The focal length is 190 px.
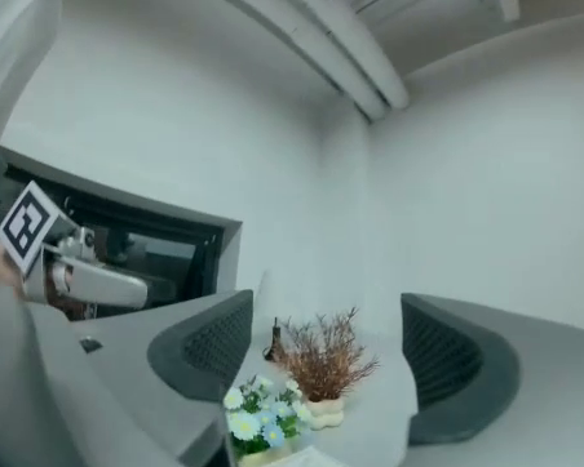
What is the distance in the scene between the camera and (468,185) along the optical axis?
78.1 cm

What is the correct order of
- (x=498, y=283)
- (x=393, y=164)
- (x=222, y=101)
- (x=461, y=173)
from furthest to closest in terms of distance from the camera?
(x=393, y=164), (x=222, y=101), (x=461, y=173), (x=498, y=283)

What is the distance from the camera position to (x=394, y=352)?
0.726 m

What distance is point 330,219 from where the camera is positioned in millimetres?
1320

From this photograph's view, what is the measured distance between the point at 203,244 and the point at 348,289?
91.6cm

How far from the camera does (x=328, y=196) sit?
4.456 ft

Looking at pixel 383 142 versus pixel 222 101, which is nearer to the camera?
pixel 222 101

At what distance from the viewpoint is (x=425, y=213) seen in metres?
0.981

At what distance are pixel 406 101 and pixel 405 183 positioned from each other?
653mm

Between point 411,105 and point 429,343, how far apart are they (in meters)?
1.613

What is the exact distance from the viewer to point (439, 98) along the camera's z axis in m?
0.878

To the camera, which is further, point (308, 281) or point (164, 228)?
point (308, 281)

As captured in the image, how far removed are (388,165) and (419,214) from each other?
431mm

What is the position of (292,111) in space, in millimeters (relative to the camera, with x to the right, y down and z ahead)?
(-21, -946, 1338)

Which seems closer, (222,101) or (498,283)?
(498,283)

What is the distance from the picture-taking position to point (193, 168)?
88.9cm

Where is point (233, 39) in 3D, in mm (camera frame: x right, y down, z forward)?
(-483, -1324, 960)

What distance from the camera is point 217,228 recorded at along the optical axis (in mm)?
1195

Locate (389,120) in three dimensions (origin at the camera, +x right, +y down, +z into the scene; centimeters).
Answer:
(73.7, -86.3, 120.8)

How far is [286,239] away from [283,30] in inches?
48.57

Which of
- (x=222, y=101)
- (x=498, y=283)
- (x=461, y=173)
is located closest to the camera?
(x=498, y=283)

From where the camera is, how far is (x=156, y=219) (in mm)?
967

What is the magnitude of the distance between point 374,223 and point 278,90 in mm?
1228
